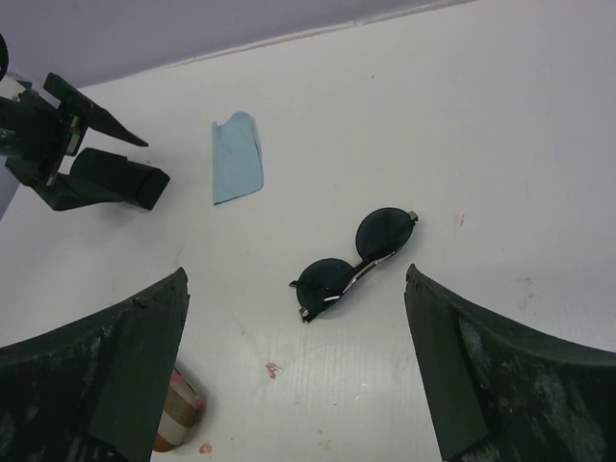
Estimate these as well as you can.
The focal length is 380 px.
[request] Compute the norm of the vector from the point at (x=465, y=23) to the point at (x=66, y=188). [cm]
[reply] 51.5 centimeters
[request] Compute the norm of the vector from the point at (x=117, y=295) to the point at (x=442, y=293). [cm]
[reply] 44.5 centimeters
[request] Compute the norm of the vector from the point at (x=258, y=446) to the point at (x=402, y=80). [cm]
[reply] 42.7 centimeters
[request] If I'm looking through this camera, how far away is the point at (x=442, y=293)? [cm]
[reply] Depth: 11.7 centimeters.
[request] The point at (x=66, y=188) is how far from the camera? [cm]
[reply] Somewhere near 41.7 centimeters.
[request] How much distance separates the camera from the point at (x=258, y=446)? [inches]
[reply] Somewhere near 13.0 inches.
